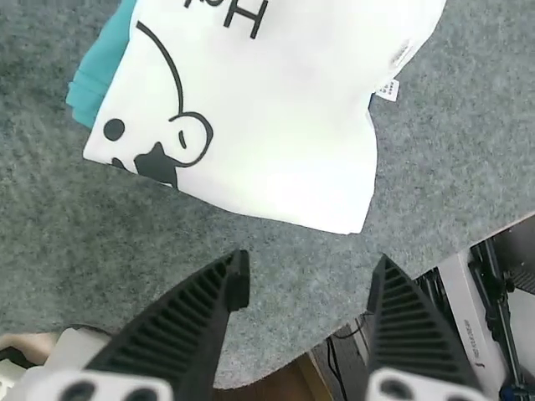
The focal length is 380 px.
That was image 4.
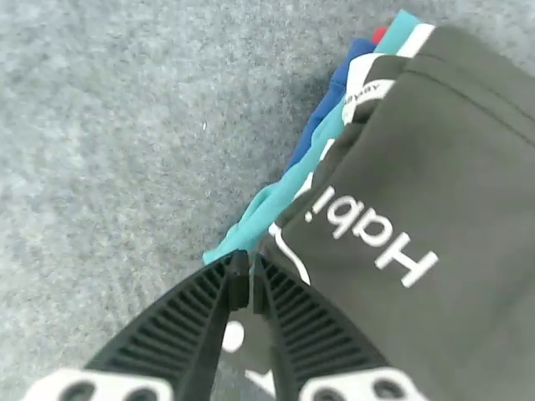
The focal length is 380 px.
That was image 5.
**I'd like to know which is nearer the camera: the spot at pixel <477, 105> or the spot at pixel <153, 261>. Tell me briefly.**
Should be the spot at pixel <477, 105>.

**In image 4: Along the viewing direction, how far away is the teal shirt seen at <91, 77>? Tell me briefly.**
Maybe 198 millimeters.

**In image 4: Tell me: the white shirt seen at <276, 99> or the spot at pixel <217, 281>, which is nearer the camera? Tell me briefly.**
It's the spot at pixel <217, 281>.

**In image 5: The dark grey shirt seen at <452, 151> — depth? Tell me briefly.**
Roughly 149 millimeters.

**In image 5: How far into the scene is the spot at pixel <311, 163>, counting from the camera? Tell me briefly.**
Roughly 176 millimeters.

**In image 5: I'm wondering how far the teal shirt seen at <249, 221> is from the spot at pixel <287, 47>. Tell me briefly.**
Close to 103 millimeters.

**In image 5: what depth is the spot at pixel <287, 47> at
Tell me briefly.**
Close to 214 millimeters.

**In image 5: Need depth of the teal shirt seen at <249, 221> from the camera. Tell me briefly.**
The teal shirt seen at <249, 221> sits about 187 millimeters away.

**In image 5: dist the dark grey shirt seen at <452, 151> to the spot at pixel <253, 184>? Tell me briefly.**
It's about 110 millimeters.

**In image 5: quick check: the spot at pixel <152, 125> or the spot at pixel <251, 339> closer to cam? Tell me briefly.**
It looks like the spot at pixel <251, 339> is nearer.

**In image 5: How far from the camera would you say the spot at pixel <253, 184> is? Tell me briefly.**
Roughly 222 millimeters from the viewpoint.

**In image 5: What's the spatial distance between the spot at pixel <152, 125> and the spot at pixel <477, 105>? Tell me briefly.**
Looks like 160 millimeters.

